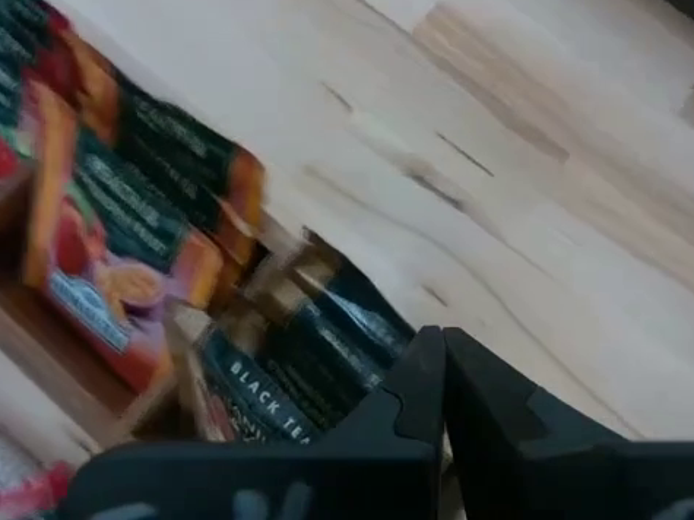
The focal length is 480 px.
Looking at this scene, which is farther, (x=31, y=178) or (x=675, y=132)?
(x=675, y=132)

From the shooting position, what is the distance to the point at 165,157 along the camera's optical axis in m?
0.13

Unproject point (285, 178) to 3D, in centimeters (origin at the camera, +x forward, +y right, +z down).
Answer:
(20.1, -2.5, -3.4)

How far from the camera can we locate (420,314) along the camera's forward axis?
0.19m

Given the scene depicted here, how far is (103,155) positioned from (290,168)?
8.3cm

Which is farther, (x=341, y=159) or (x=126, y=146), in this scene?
(x=341, y=159)

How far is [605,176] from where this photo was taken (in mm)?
195

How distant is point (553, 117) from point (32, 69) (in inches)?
7.48

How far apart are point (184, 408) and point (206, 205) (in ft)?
0.20

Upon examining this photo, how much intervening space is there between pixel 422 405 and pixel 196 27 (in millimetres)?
211

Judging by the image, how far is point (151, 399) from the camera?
13.9cm

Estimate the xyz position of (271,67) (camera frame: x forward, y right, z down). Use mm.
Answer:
(212, -33, -84)

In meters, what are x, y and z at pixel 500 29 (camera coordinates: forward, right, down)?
(0.211, 0.071, -0.106)

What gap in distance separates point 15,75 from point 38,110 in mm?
21

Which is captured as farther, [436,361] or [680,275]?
[680,275]

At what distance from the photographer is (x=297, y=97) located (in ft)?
0.69

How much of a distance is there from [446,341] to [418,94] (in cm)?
14.4

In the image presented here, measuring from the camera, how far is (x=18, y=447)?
182 millimetres

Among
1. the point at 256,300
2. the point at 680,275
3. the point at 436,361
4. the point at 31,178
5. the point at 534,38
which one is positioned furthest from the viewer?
the point at 534,38

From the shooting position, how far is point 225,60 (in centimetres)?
21.4

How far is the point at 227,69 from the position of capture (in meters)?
0.21

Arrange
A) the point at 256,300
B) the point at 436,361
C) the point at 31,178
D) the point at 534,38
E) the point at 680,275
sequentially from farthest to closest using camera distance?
the point at 534,38 > the point at 680,275 > the point at 31,178 > the point at 256,300 > the point at 436,361

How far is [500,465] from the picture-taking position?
0.06m
